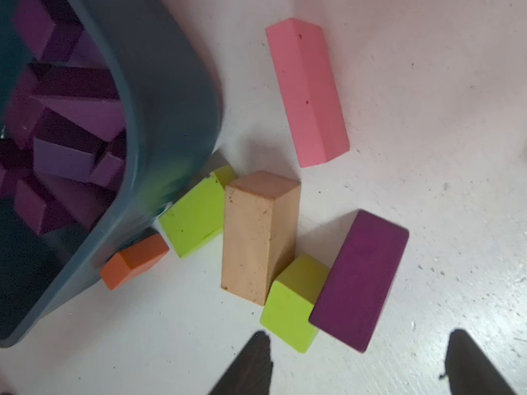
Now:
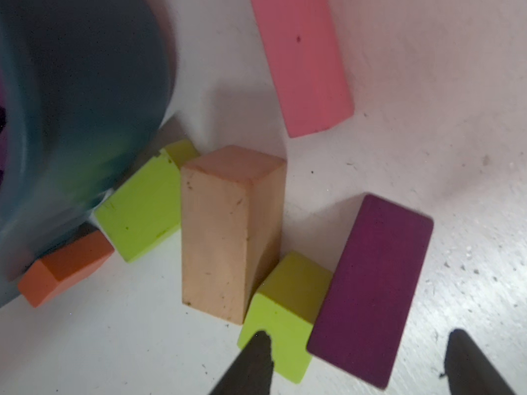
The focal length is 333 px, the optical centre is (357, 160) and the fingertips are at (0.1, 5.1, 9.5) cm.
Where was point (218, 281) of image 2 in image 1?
[247, 271]
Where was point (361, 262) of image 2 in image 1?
[351, 259]
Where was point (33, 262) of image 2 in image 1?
[113, 255]
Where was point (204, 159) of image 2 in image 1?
[241, 180]
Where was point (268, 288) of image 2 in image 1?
[284, 278]
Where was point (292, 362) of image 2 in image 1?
[299, 335]
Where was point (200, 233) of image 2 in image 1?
[236, 235]
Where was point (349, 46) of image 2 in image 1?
[346, 101]
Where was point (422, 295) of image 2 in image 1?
[402, 290]
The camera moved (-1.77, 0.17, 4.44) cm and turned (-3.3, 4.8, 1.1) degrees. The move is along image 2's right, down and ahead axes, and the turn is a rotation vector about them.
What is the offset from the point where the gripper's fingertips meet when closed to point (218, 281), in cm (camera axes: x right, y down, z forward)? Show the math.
In image 1: (247, 271)
Lens distortion: small, but non-square pixels can throw off triangulation
Estimated depth: about 13.4 cm
Right of the camera: about -5.6 cm
Down from the camera: about 4.6 cm
From the fingertips = (right, down, depth) - fingertips = (-5.6, 4.6, 13.4) - (0.1, 5.1, 9.5) = (-5.7, -0.5, 3.9) cm
Is that point where the fingertips would close? no
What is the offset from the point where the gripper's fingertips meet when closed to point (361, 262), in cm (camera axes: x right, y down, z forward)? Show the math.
In image 1: (351, 259)
Lens distortion: small
Corrected for the turn = (351, 259) rotated by (3.3, -4.8, -1.1) degrees = (325, 239)
Disparity in x = 325 - 361 = -36 px
Pixels from centre = 325 - 357 = -32 px
Depth = (focal length * move right - pixels from centre * move ahead) / disparity = (333 * (-1.77) - (-32) * 4.44) / (-36) = (-589.41 - (-142.08)) / (-36) = -447.33 / (-36) = 12.4 cm
Right of the camera: about 0.1 cm
Down from the camera: about 3.6 cm
From the fingertips = (right, down, depth) - fingertips = (0.1, 3.6, 12.4) - (0.1, 5.1, 9.5) = (0.0, -1.5, 2.9) cm
Is that point where the fingertips would close? no
